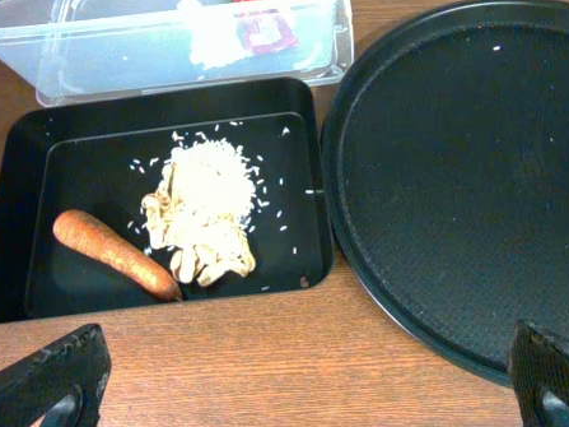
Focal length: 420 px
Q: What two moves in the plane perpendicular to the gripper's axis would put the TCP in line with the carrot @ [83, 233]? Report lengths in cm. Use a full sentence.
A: In the gripper's frame, pointing the fingers straight at the carrot @ [83, 233] calls for a shift of 18.2 cm left and 9.7 cm down.
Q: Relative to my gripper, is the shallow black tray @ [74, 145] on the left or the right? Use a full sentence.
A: The shallow black tray @ [74, 145] lies to the gripper's left.
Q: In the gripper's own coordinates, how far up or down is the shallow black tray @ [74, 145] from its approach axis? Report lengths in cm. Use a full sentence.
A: For the arm to point straight at the shallow black tray @ [74, 145], its up/down shift in gripper coordinates is 5.5 cm down.
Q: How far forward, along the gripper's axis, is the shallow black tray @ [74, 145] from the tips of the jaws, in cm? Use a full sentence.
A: Depth-wise, along the approach, the shallow black tray @ [74, 145] lies in front of the fingers by 30.3 cm.
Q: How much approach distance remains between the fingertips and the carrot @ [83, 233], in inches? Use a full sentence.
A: Counting only the direction the gripper points, the carrot @ [83, 233] is ahead of the jaw tips by 8.3 in.
